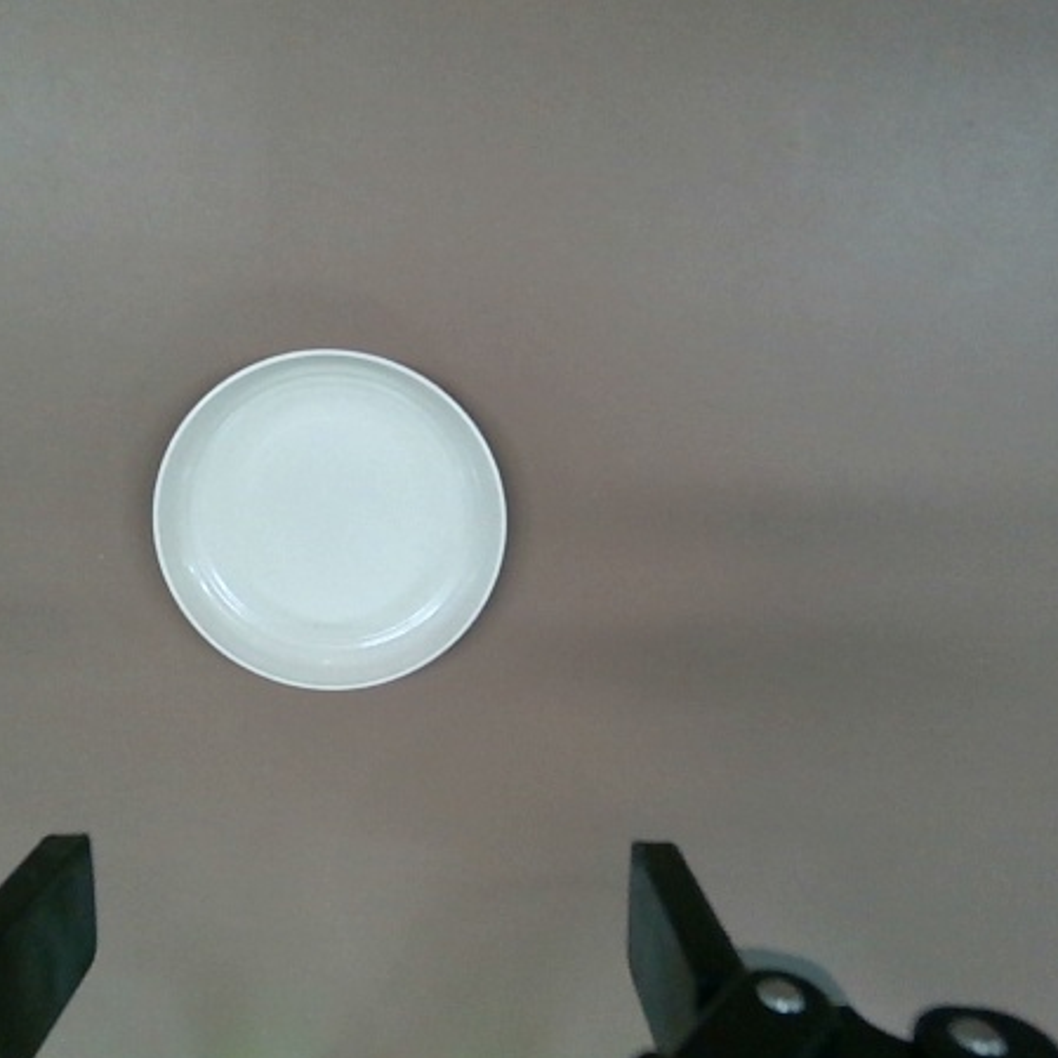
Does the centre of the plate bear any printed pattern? No, it appears plain.
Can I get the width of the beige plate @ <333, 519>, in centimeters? about 20.0 cm
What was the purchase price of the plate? The photograph cannot reveal this.
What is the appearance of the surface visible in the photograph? The surface is a smooth, largely bare expanse of greyish brown.
